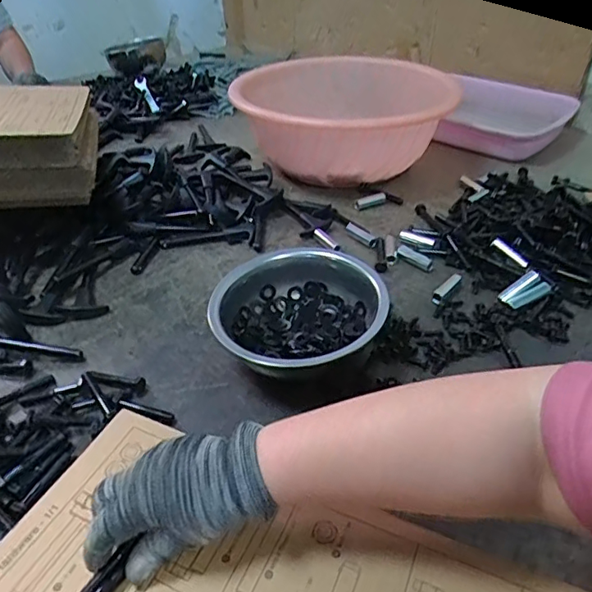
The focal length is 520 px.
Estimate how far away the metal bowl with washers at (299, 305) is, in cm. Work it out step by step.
Endpoints: (206, 313), (389, 313)
Real size: about 18.7 cm
Apparent size = 389 - 206 = 183 px
Depth = focal length * real size / apparent size = 520 * 18.7 / 183 = 53.1 cm
